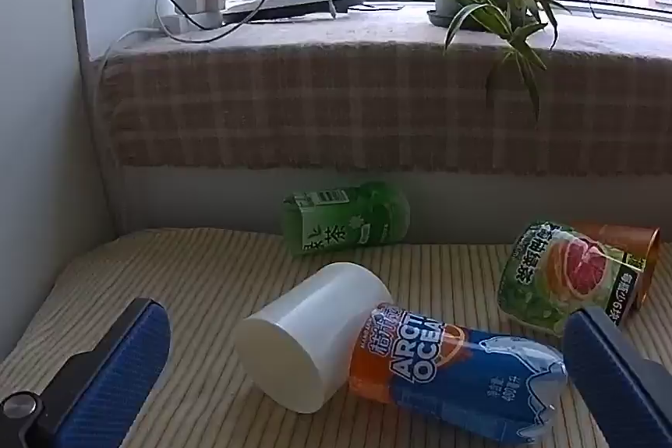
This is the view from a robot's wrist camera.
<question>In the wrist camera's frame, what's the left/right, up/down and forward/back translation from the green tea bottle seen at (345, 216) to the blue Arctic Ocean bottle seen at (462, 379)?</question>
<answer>right 7.0 cm, down 7.4 cm and back 20.0 cm</answer>
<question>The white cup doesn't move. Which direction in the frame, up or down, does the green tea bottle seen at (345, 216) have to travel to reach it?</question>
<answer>down</answer>
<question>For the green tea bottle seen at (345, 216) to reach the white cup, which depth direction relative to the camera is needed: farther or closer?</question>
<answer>closer</answer>
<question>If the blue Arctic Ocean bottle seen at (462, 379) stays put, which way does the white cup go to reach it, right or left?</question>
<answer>right</answer>
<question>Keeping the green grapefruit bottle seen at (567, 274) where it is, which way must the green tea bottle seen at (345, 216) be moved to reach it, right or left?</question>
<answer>right</answer>
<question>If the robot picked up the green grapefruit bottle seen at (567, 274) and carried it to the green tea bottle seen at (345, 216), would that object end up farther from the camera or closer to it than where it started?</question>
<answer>farther</answer>
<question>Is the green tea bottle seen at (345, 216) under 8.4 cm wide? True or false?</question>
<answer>true</answer>
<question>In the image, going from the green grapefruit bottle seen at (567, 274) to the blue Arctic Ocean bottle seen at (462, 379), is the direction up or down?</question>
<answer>down</answer>
